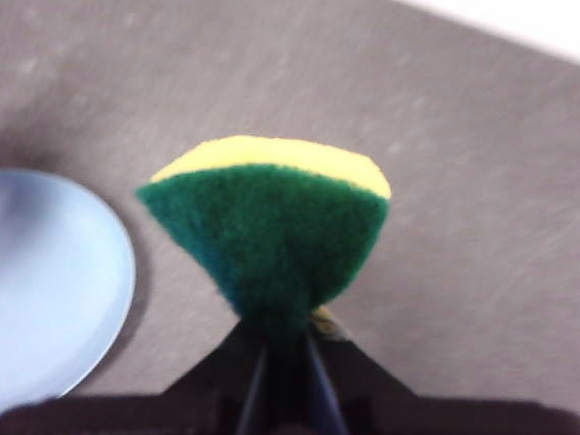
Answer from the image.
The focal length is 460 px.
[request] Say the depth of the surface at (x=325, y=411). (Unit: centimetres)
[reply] 8.2 cm
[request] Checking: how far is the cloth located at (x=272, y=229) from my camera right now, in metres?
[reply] 0.101 m
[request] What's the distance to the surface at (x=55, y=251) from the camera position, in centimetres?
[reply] 37.3 cm
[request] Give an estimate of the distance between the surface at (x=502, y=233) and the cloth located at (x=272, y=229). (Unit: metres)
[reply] 0.429 m
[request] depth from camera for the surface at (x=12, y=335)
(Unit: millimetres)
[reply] 335 mm
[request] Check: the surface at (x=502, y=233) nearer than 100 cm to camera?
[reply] yes
